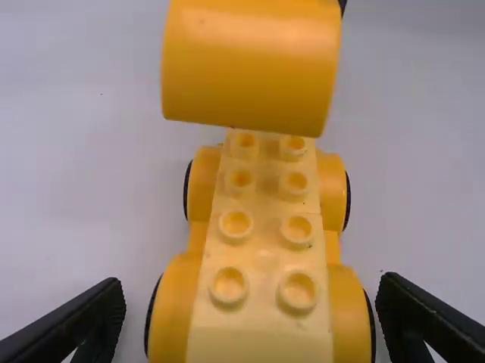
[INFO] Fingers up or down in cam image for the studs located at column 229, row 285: Up.
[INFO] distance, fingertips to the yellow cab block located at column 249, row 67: 7 centimetres.
